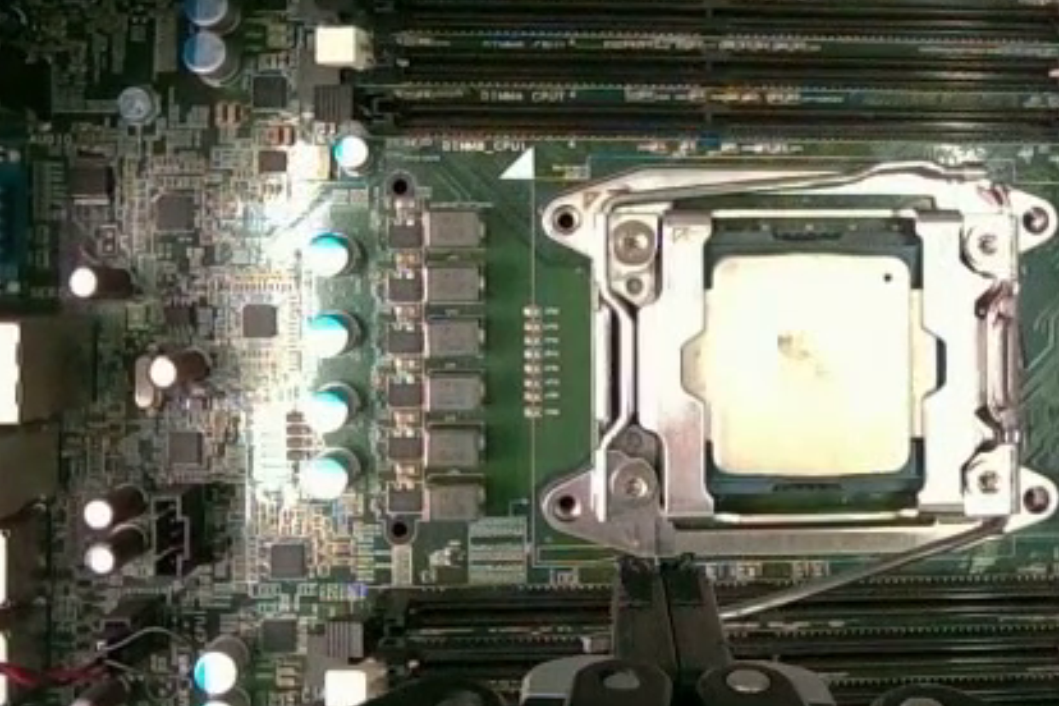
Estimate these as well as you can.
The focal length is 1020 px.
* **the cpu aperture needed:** 4.5 centimetres
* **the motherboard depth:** 19.7 centimetres
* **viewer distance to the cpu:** 19.6 centimetres
